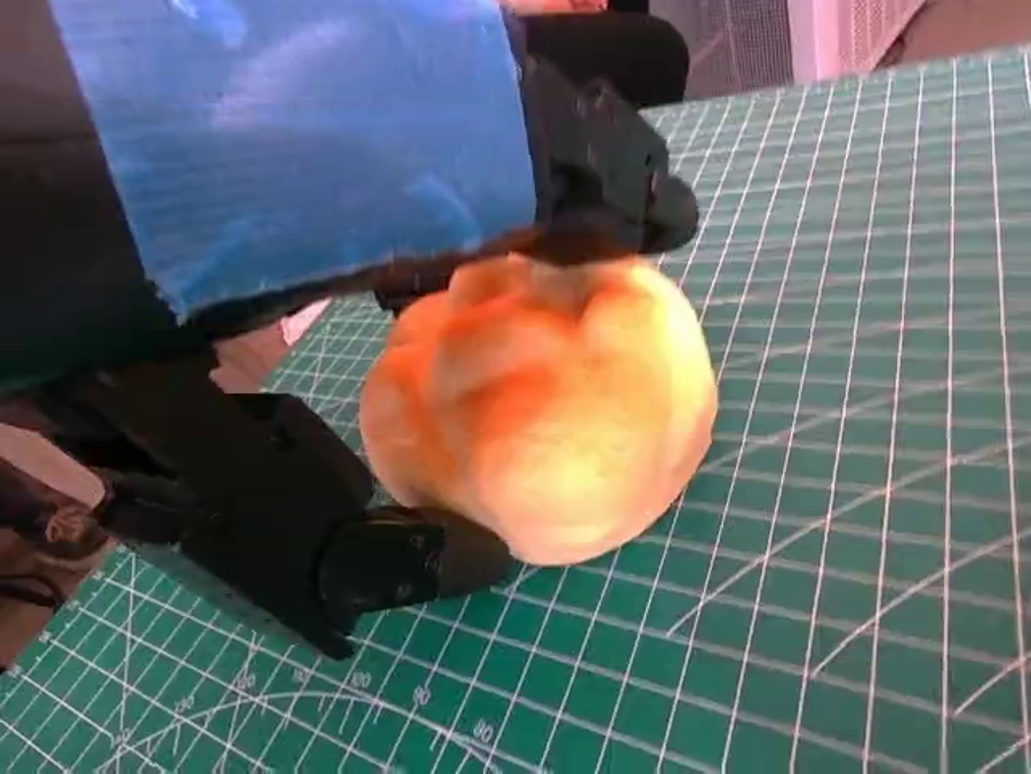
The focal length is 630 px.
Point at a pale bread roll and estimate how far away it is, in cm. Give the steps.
Location: (538, 399)
Edges: (484, 526), (607, 263)
Size in the image = √((607 − 484)² + (526 − 263)²) = 290 px
Actual size ≈ 5.5 cm
Distance = focal length × actual size ÷ size in the image = 630 × 5.5 ÷ 290 = 11.9 cm
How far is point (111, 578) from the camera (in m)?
0.184
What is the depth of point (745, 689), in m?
0.106
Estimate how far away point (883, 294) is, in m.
0.157
